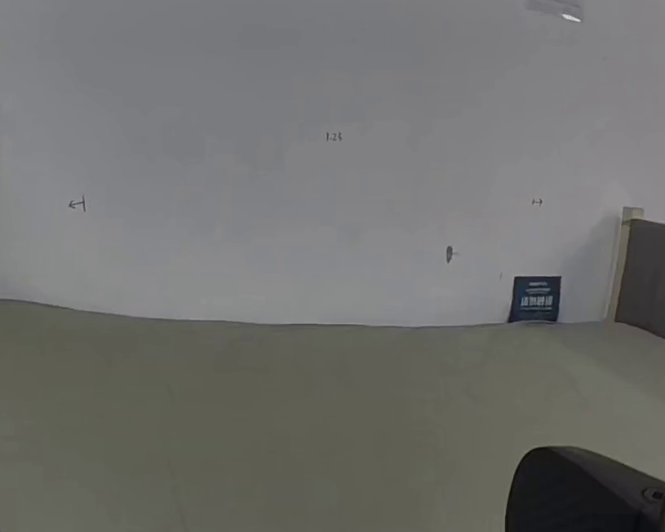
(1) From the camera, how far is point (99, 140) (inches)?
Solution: ~39.0 in
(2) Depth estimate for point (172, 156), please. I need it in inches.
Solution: ~40.7 in
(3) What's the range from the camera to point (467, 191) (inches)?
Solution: ~47.1 in
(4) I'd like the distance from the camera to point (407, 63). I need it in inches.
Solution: ~43.0 in
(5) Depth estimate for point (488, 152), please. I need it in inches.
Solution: ~46.6 in
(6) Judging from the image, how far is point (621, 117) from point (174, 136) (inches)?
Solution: ~52.2 in
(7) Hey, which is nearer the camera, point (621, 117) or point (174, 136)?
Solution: point (174, 136)
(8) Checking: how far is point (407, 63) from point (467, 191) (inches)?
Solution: ~14.4 in
